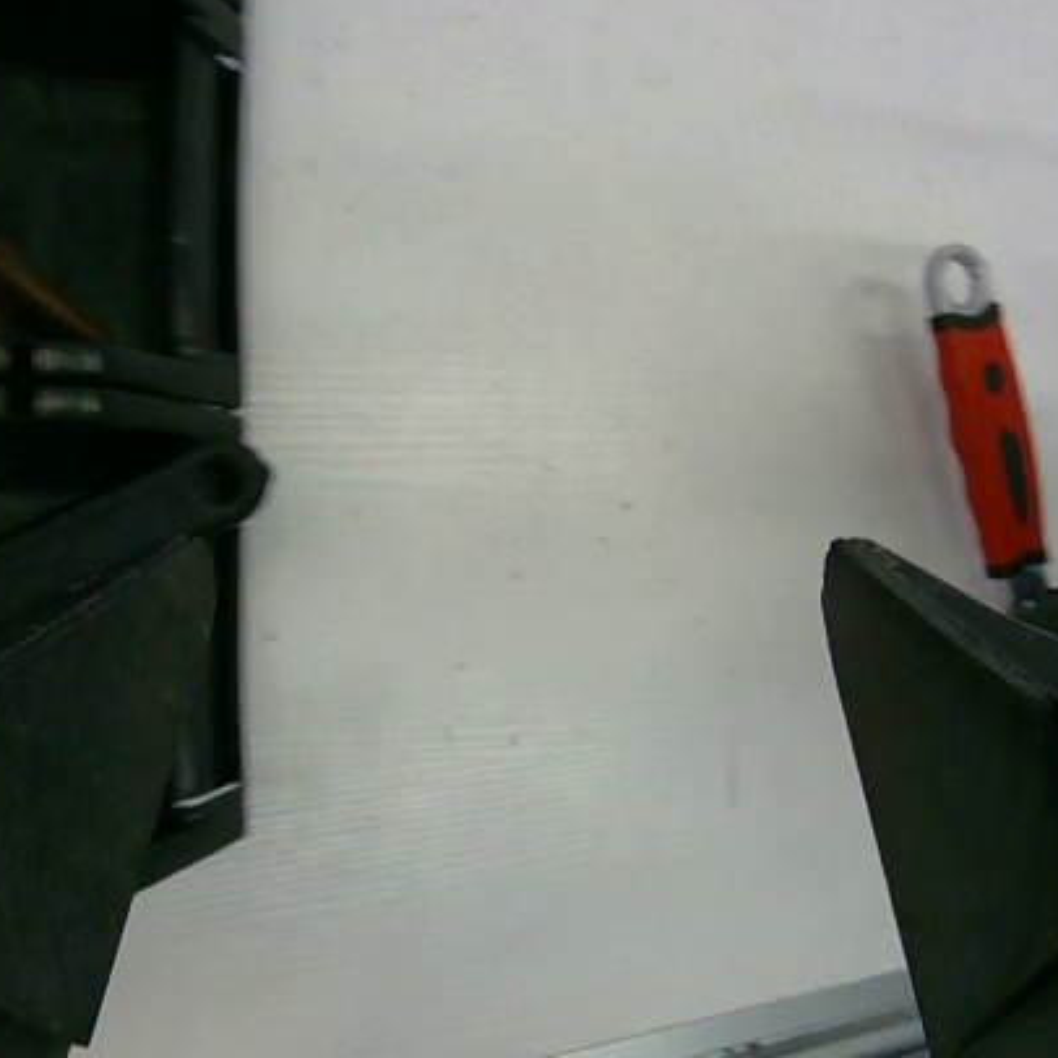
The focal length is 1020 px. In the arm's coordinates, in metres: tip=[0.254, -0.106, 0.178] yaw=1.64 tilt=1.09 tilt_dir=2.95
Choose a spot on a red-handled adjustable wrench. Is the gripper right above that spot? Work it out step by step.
Red-handled adjustable wrench: pixel (973, 347)
Where the gripper would land: (264, 575)
Gap right in the picture ~ 0.252 m
Gap up in the picture ~ 0.087 m
Picture right, in the arm's axes = (cos(yaw), sin(yaw)) = (cos(1.64), sin(1.64)) = (-0.069, 0.998)
Picture up, in the arm's axes = (-sin(yaw), cos(yaw)) = (-0.998, -0.069)
Move = gap right * picture right + gap up * picture up = 0.252 * (-0.069, 0.998) + 0.087 * (-0.998, -0.069) = (-0.104, 0.245) m
Target = tip + move = (0.254, -0.106) + (-0.104, 0.245) = (0.150, 0.139) m
Length of the move = sqrt((-0.104)**2 + 0.245**2) = 0.266 m
Lined up (within 0.02 m)? 0.266 >= 0.02, so no
